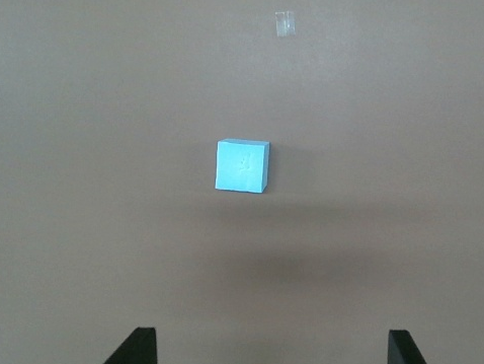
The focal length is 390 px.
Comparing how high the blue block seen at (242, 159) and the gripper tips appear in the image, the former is higher.
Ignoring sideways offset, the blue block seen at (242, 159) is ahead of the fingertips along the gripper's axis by 34 centimeters.
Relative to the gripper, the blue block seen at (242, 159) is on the left.
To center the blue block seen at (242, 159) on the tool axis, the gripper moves 6 centimeters to the left and 7 centimeters up.
